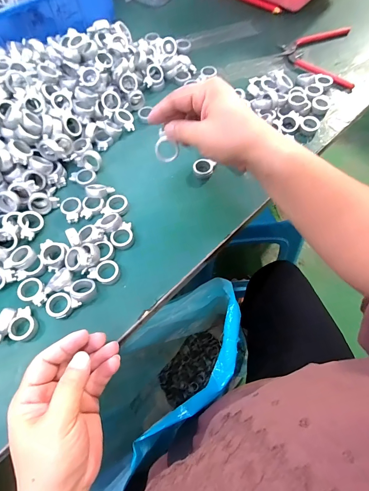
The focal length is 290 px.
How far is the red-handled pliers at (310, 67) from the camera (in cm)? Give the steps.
Edge pixels: (281, 47), (354, 87)
True span parallel to the image plane ≈ 13.2 cm
Span in pixels = √((354 - 281)² + (87 - 47)²) = 83 px
Distance from the camera = focal length × true span / span in pixels = 290 × 13.2 / 83 = 46.1 cm
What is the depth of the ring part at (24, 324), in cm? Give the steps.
Edge pixels: (26, 306), (26, 341)
True span parallel to the image plane ≈ 3.5 cm
Span in pixels = 341 - 306 = 35 px
Distance from the camera = focal length × true span / span in pixels = 290 × 3.5 / 35 = 29.0 cm
